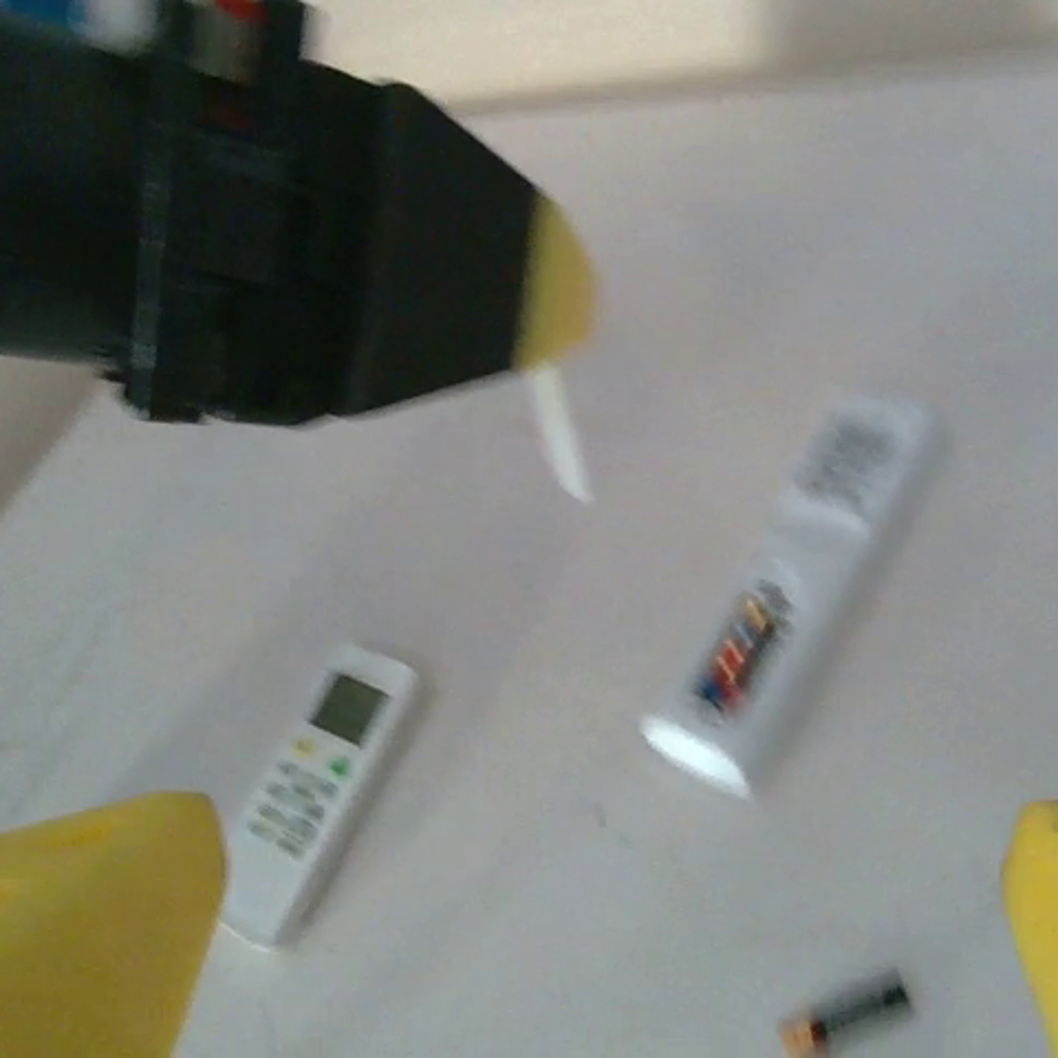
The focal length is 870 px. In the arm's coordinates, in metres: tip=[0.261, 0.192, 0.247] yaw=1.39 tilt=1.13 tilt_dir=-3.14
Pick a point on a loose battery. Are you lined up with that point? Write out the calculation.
Loose battery: pixel (845, 1012)
Spot straight below the gripper: (868, 1041)
Offset right in the image ~ -0.006 m
Offset up in the image ~ 0.008 m
Image right, in the arm's axes = (cos(yaw), sin(yaw)) = (cos(1.39), sin(1.39)) = (0.180, 0.984)
Image up, in the arm's axes = (-sin(yaw), cos(yaw)) = (-0.984, 0.180)
Move = offset right * image right + offset up * image up = -0.006 * (0.180, 0.984) + 0.008 * (-0.984, 0.180) = (-0.009, -0.004) m
Goal = tip + move = (0.261, 0.192) + (-0.009, -0.004) = (0.252, 0.188) m
Length of the move = sqrt((-0.009)**2 + (-0.004)**2) = 0.010 m
Lined up (within 0.02 m)? 0.010 < 0.02, so yes
